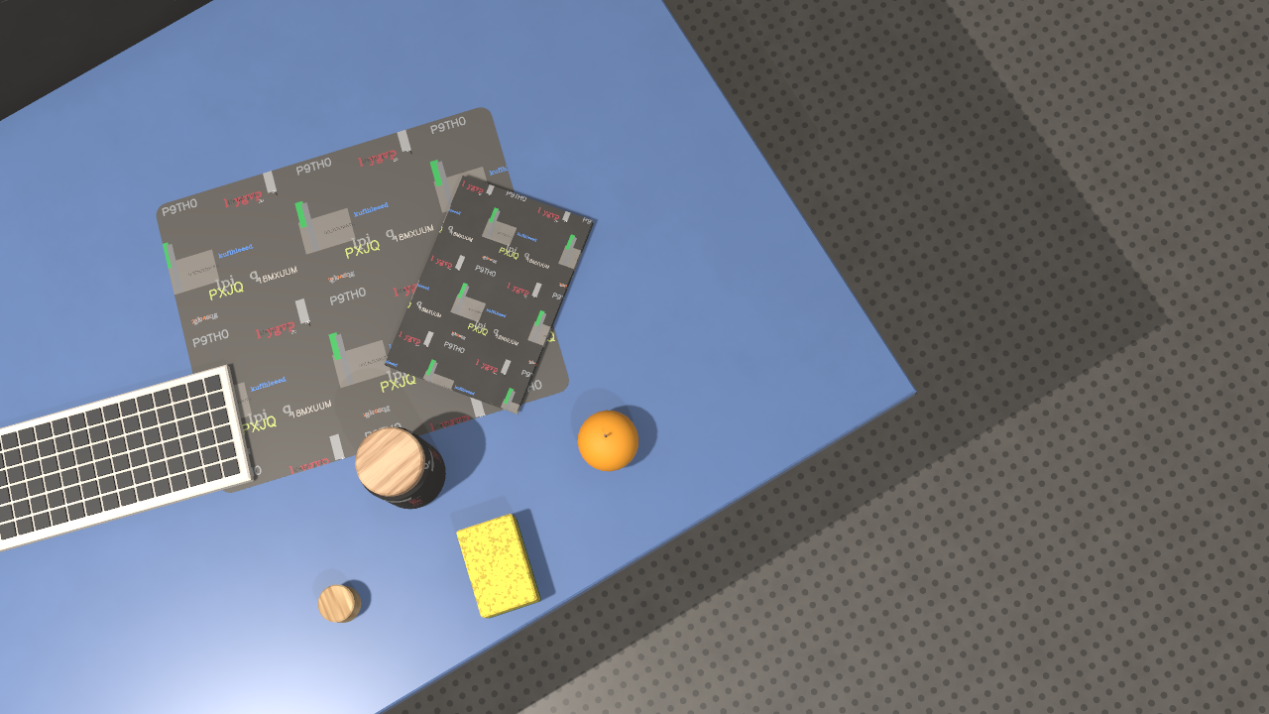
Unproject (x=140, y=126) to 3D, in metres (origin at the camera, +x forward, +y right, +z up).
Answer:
(1.655, -0.561, 0.262)

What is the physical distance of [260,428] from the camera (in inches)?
61.90

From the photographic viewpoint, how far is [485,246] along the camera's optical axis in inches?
62.51

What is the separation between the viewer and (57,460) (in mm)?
1565

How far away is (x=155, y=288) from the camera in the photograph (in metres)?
1.61

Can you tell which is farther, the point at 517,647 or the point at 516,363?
the point at 517,647

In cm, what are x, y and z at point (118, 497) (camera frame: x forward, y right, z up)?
(155.2, -55.0, -14.9)

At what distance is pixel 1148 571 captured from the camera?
2265mm

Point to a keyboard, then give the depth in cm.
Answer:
(120, 457), 155.8 cm

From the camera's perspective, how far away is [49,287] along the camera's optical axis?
5.323ft

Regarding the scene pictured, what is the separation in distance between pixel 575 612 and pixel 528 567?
836mm

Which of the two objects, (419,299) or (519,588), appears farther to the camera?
(419,299)

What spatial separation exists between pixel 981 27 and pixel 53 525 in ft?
5.53

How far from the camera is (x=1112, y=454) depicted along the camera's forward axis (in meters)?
2.31

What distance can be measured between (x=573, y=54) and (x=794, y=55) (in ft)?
3.03

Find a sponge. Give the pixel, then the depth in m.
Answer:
[498,566], 1.489 m

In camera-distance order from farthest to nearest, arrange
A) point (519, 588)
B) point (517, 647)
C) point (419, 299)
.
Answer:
point (517, 647), point (419, 299), point (519, 588)

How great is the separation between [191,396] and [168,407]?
0.03m

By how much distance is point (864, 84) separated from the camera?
2461 millimetres
